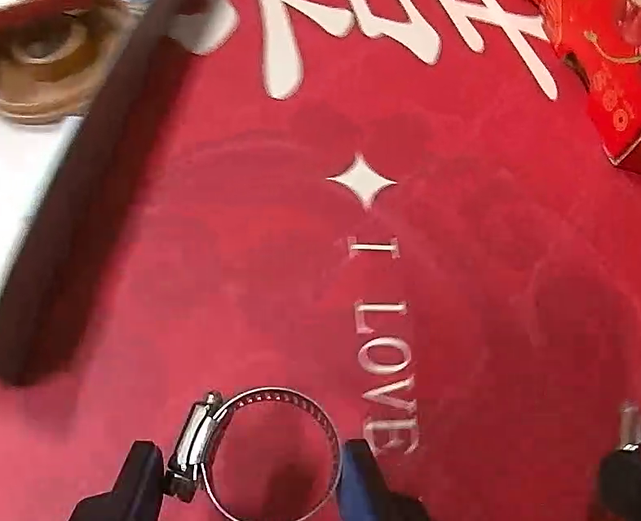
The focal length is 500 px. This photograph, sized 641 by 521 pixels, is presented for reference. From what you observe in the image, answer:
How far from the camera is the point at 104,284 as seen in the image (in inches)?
6.67

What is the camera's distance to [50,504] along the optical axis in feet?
0.430

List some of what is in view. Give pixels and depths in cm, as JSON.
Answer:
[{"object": "hose clamp", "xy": [269, 458], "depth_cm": 15.1}, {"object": "worktop", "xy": [506, 279], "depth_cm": 19.8}]

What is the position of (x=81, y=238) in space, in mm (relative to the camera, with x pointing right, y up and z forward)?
(-90, 10, 177)

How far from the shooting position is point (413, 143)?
0.224 m

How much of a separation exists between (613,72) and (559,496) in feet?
0.724

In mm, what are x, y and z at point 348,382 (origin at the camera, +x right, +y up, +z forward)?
(10, -41, 167)

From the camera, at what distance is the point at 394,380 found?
0.170 meters

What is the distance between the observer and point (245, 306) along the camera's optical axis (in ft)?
0.571

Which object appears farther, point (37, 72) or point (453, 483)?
point (37, 72)

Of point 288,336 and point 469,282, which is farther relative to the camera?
point 469,282

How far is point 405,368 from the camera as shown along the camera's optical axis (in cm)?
17.3

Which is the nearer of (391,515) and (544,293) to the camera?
(391,515)

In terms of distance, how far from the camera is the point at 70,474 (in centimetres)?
13.7

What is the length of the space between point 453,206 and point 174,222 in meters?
0.116

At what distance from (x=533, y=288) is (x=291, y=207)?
106 millimetres

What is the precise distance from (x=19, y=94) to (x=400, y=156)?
0.574 ft

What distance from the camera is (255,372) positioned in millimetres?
164
